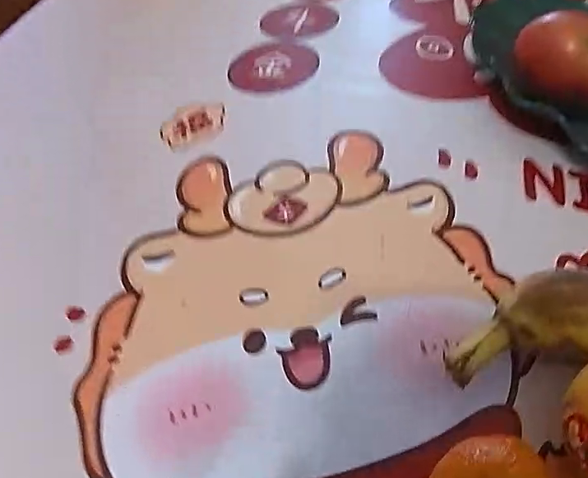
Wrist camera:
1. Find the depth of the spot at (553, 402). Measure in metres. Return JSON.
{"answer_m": 0.163}
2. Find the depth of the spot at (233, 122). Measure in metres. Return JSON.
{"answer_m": 0.274}
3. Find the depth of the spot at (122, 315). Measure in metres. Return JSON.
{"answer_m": 0.201}
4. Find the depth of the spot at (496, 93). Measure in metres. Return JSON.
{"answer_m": 0.286}
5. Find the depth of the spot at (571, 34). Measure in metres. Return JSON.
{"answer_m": 0.228}
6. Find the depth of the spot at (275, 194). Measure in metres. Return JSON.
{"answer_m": 0.236}
